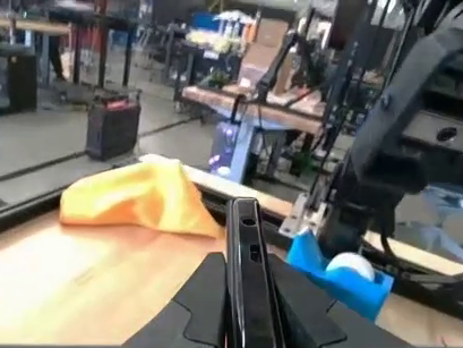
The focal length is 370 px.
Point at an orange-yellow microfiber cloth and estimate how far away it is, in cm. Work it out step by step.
Pixel: (143, 194)
Edge pixels: (68, 187), (200, 199)
Span in pixels = √((200 − 68)² + (199 − 187)²) = 133 px
Actual span ≈ 18.2 cm
Depth = focal length × actual span / span in pixels = 370 × 18.2 / 133 = 50.6 cm
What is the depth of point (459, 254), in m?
2.489
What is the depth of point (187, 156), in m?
3.220
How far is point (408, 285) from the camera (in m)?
0.484
